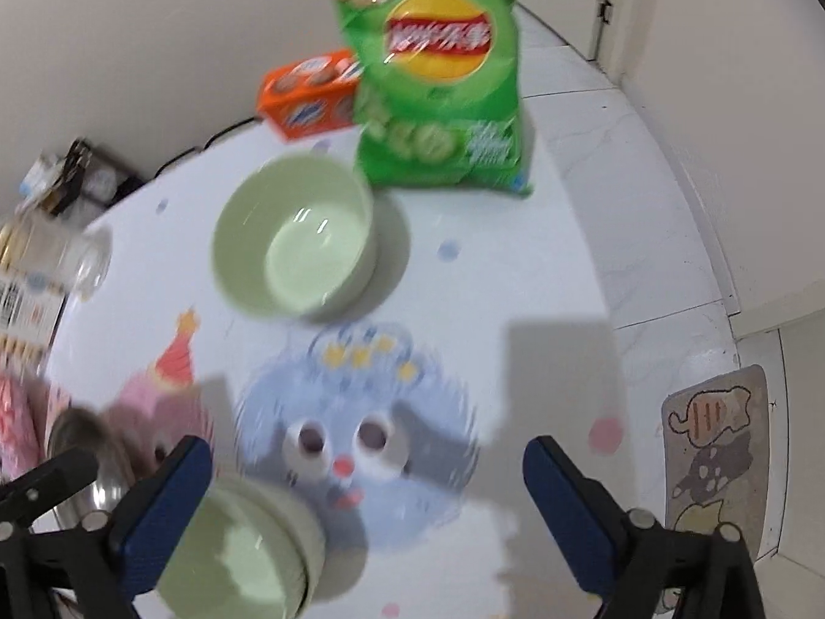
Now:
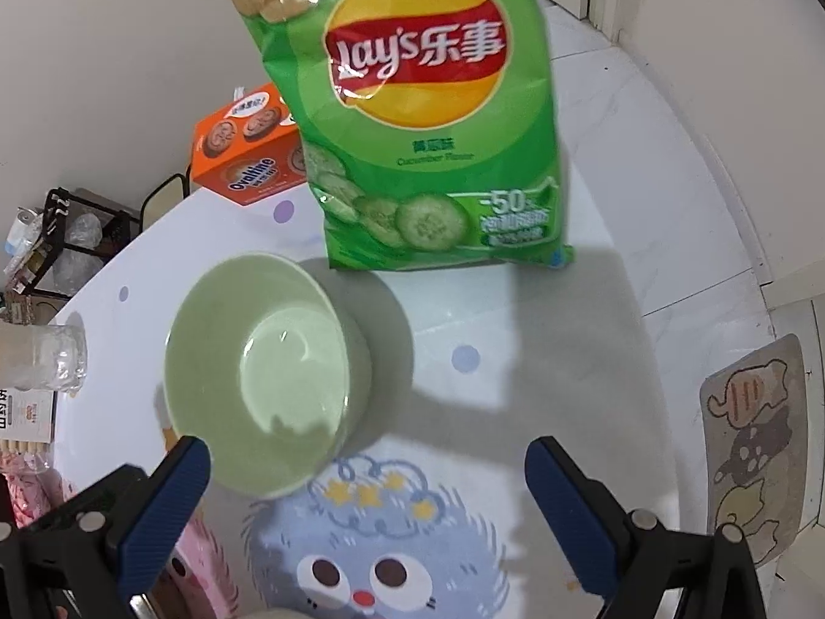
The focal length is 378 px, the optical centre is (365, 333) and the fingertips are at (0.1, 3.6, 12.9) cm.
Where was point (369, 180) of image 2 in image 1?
[398, 108]
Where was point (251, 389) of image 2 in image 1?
[276, 266]
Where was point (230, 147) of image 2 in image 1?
[294, 90]
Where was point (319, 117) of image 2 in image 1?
[374, 66]
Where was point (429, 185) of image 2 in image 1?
[436, 114]
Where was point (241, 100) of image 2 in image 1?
[306, 60]
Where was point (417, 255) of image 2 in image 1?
[419, 169]
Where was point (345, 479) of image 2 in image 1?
[343, 344]
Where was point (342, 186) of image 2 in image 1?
[381, 111]
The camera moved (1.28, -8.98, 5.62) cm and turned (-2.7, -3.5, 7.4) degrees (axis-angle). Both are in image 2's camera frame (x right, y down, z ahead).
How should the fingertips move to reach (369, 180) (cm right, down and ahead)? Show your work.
Same point in image 1: (398, 108)
Lens distortion: too large to triangulate
Estimated depth ≈ 13.6 cm
Right of the camera ≈ 0.1 cm
Down from the camera ≈ -5.8 cm
Offset = (right, down, depth) − fingertips = (0.1, -5.8, 13.6) − (0.1, 3.6, 12.9) = (0.0, -9.4, 0.7) cm
Would closing now pinch that exact spot? no
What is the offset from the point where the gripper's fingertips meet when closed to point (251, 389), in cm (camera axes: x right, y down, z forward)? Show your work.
Same point in image 1: (276, 266)
Lens distortion: small
With the camera's turn undone = (276, 266) rotated by (2.7, 3.5, -7.4) degrees = (290, 259)
Disparity in y = 259 − 389 = -130 px
Pixels from centre = 259 − 333 = -74 px
Depth = (focal length × move down − pixels from centre × move ahead) / disparity = (378 × (-8.98) − (-74) × 5.62) / (-130) = (-3394.44 − (-415.88)) / (-130) = -2978.56 / (-130) = 22.9 cm
Right of the camera ≈ -7.2 cm
Down from the camera ≈ 3.5 cm
Offset = (right, down, depth) − fingertips = (-7.2, 3.5, 22.9) − (0.1, 3.6, 12.9) = (-7.3, -0.1, 10.0) cm
Would closing now pinch that exact spot? no
